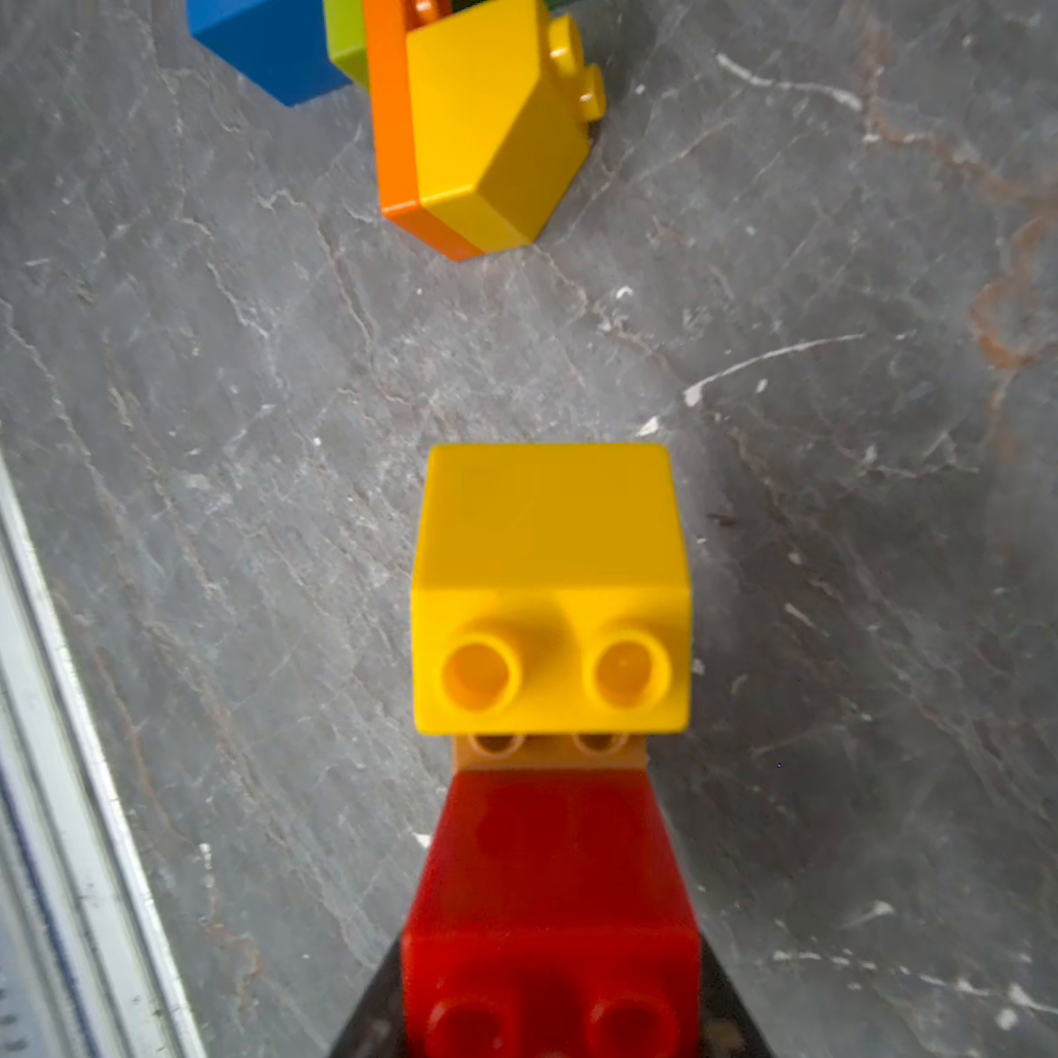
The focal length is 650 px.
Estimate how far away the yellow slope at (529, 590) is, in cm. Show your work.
Physical size ~ 3.4 cm
Endpoints: (412, 590), (691, 590)
Size in the image = 691 - 412 = 279 px
Depth = focal length * physical size / size in the image = 650 * 3.4 / 279 = 7.9 cm
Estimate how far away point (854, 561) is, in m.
0.145
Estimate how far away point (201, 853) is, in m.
0.227
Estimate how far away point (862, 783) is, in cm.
15.0
